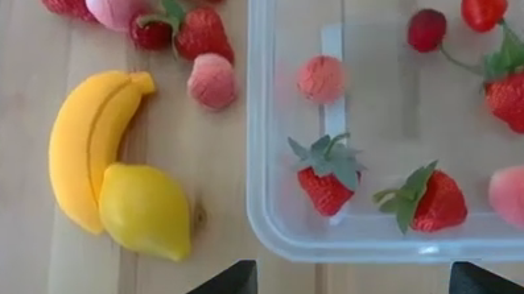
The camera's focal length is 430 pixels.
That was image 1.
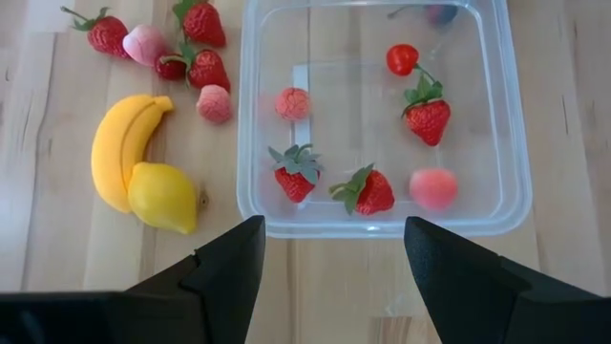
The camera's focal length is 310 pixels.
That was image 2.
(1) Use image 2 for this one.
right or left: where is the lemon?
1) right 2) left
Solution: 2) left
